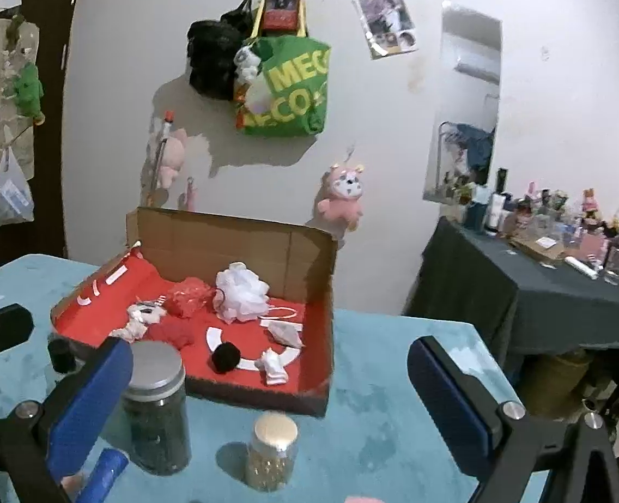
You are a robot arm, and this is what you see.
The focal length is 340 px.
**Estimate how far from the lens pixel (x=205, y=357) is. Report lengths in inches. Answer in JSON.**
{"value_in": 16.0}

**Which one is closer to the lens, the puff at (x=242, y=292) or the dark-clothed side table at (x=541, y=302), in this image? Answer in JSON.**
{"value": "puff"}

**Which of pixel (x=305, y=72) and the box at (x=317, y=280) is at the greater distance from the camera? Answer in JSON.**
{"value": "pixel (x=305, y=72)"}

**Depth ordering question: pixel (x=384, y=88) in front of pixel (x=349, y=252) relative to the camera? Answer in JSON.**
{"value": true}

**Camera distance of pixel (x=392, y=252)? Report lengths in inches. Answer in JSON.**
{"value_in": 55.7}

